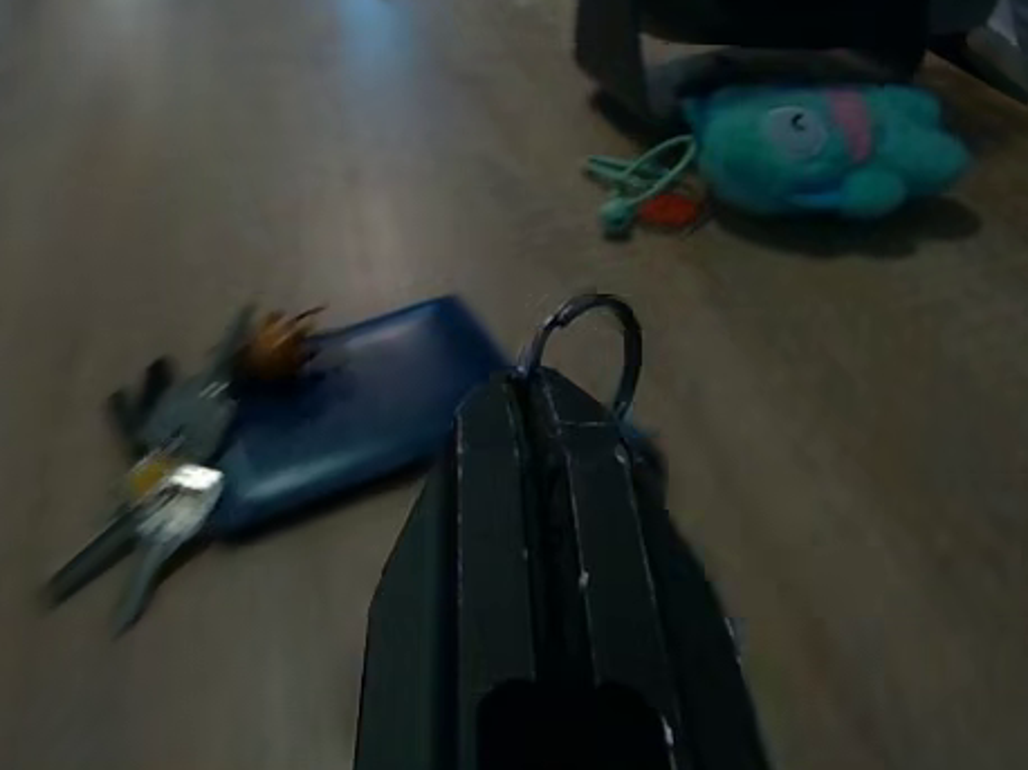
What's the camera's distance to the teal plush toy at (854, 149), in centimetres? 31.5
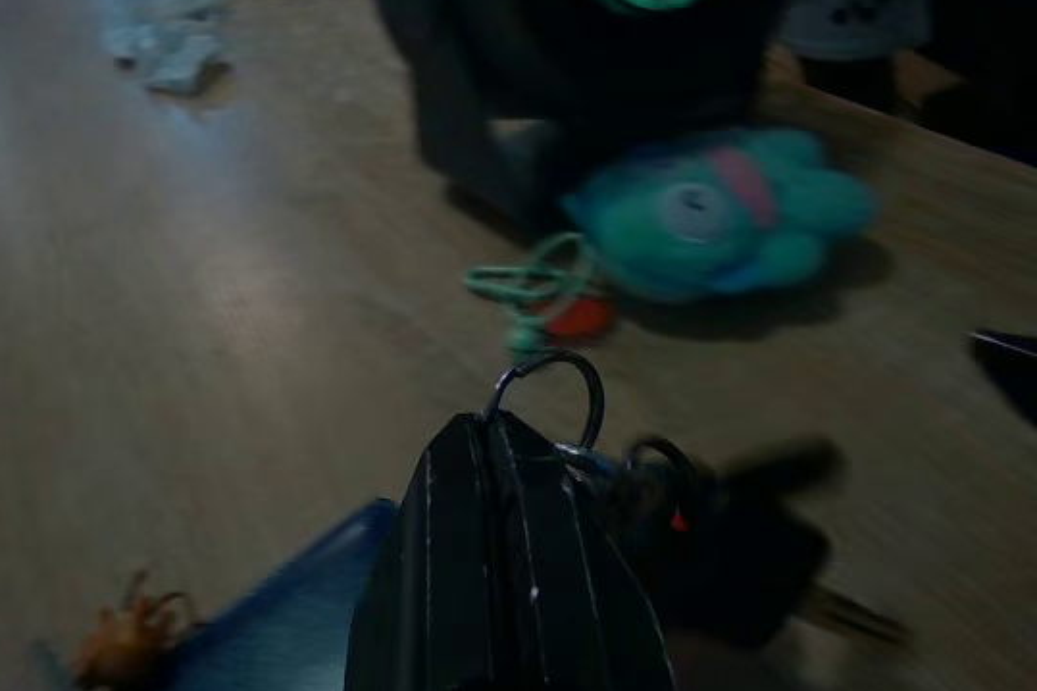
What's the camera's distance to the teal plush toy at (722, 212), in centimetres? 24.8
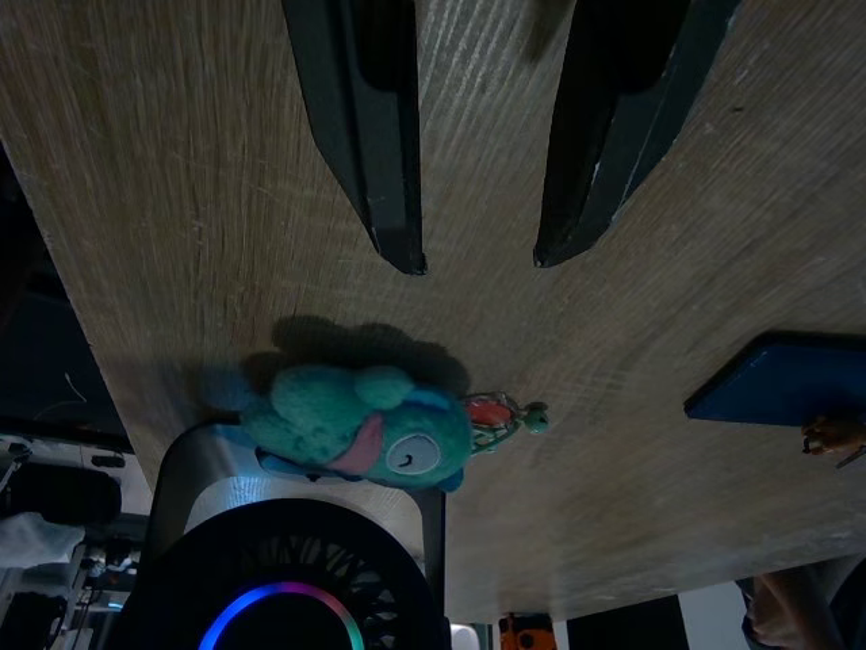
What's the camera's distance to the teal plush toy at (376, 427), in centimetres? 23.2
